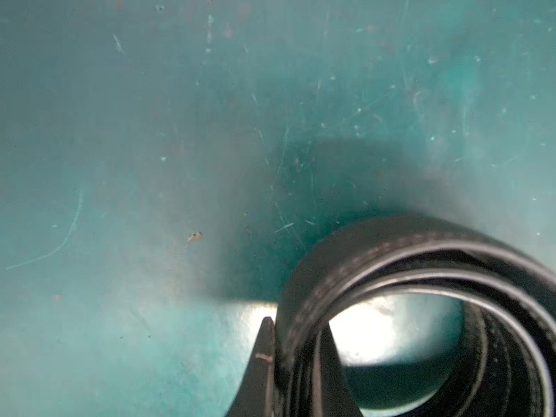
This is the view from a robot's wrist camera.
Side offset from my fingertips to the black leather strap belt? 100 mm right, approximately.
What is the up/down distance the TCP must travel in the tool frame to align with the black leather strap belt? Go 6 mm down.
